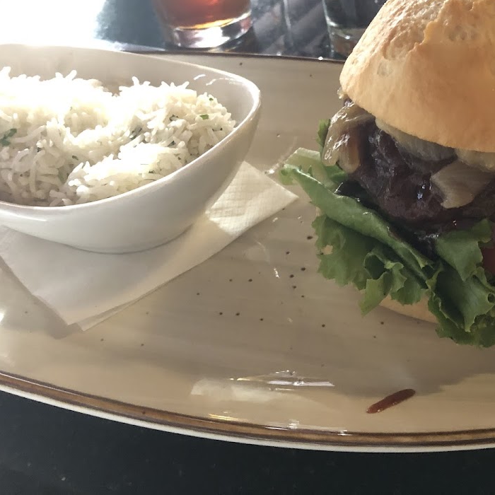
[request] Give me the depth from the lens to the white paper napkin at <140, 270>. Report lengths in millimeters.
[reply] 384 mm or so.
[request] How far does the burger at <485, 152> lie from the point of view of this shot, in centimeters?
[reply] 32.3 cm, roughly.
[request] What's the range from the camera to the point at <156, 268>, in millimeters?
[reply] About 384 mm from the camera.
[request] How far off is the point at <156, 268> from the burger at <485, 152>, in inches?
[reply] Around 5.6 in, point to point.
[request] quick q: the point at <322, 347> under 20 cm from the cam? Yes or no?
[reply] no
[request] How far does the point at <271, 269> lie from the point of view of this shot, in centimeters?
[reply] Depth: 38.7 cm.
